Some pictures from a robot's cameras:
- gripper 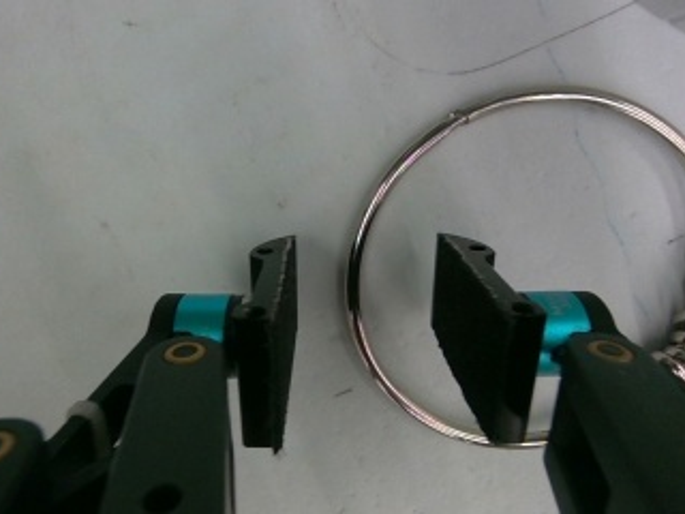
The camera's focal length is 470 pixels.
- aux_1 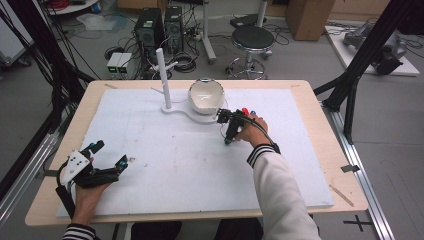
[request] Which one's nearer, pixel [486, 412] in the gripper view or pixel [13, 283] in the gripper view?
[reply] pixel [486, 412] in the gripper view
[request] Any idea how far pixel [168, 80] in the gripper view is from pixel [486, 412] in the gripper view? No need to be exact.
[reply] approx. 90 mm
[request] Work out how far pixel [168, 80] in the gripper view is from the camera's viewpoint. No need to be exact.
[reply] approx. 98 mm
